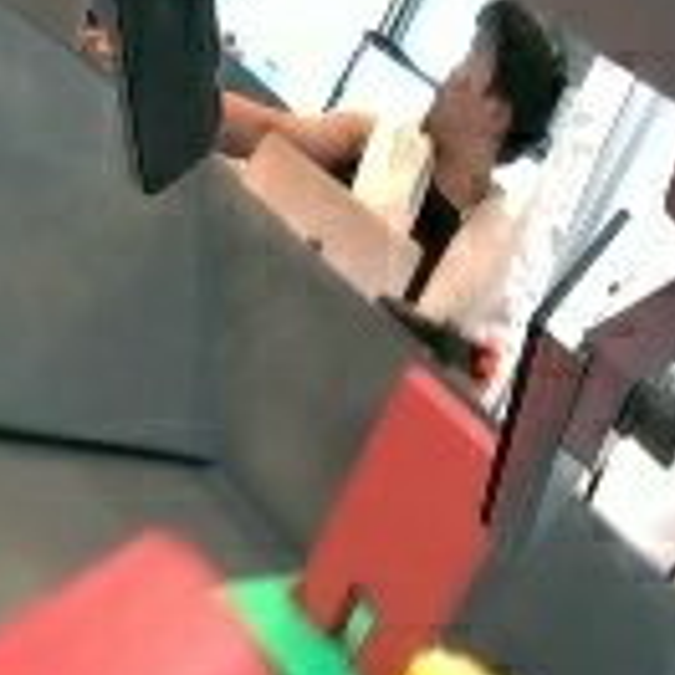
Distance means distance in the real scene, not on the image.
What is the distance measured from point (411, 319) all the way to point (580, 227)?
0.445 feet

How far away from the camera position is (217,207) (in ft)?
2.187

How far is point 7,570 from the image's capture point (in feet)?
1.120

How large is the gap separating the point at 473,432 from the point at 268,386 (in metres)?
0.286

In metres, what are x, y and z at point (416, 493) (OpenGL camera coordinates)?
(0.035, -0.053, -0.358)

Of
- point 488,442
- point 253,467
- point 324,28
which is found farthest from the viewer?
point 324,28

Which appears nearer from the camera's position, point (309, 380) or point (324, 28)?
point (309, 380)

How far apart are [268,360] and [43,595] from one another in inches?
11.64

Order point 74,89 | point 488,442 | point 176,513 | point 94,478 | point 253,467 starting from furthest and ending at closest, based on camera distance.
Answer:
1. point 253,467
2. point 74,89
3. point 176,513
4. point 94,478
5. point 488,442

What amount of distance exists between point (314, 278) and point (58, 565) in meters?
0.302

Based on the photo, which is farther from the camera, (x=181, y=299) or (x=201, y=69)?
(x=181, y=299)

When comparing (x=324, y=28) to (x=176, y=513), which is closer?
(x=176, y=513)

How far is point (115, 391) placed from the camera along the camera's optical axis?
0.517 m

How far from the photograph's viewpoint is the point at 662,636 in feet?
1.632

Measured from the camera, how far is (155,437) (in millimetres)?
547

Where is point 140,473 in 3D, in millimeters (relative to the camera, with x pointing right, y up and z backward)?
(-129, -67, -513)

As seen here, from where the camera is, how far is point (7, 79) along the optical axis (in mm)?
484

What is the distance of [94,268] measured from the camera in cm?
52.2

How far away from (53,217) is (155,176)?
366 millimetres

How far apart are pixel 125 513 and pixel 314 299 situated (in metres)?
0.219

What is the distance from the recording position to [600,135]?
0.600 metres

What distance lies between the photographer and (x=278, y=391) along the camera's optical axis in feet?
2.007

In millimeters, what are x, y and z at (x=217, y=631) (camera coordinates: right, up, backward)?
(-24, -45, -157)
